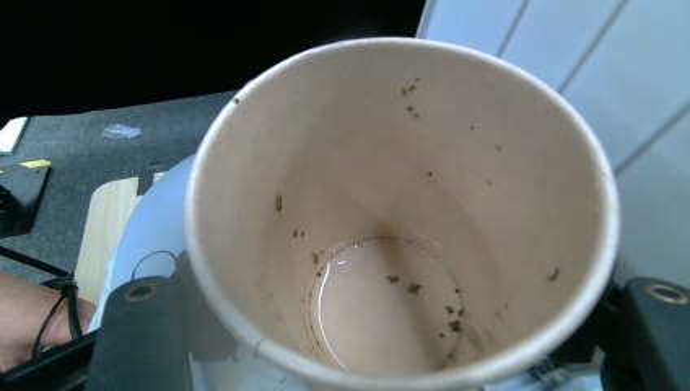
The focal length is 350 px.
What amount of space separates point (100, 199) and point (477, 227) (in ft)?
1.72

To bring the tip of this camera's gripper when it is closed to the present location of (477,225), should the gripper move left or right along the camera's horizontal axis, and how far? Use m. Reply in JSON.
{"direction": "right", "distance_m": 0.039}

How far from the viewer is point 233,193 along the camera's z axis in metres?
0.09

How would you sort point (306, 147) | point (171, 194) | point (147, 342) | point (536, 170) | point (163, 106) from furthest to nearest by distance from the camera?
point (163, 106)
point (171, 194)
point (306, 147)
point (536, 170)
point (147, 342)

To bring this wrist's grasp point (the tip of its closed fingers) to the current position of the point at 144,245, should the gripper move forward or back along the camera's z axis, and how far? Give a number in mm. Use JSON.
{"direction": "forward", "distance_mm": 51}

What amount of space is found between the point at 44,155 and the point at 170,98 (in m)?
0.56

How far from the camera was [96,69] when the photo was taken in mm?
1263

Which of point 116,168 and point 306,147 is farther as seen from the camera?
point 116,168

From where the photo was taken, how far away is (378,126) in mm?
123

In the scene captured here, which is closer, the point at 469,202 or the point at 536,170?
the point at 536,170

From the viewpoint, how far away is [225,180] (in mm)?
82

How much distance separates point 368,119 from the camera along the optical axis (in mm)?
120

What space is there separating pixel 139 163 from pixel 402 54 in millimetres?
1545

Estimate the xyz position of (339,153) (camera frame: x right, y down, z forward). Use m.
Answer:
(-0.002, -0.016, 0.131)

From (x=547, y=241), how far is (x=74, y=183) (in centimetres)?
165.2

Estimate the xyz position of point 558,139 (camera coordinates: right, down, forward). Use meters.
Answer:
(0.049, -0.013, 0.080)

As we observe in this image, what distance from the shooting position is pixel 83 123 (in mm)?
1531

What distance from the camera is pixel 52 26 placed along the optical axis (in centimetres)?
112.3

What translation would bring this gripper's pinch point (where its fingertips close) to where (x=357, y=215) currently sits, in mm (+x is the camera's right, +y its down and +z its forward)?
(-3, 1, 49)

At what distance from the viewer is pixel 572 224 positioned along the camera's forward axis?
0.246 ft

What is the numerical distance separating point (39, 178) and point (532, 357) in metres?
1.76

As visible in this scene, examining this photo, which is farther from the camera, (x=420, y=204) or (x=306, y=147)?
(x=420, y=204)

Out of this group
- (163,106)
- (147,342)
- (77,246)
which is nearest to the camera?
(147,342)

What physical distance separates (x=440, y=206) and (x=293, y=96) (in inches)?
3.11

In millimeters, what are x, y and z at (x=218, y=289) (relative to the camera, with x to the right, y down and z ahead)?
(-22, 16, 62)

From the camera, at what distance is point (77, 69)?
1.25 metres

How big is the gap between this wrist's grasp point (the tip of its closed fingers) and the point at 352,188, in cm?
3.9
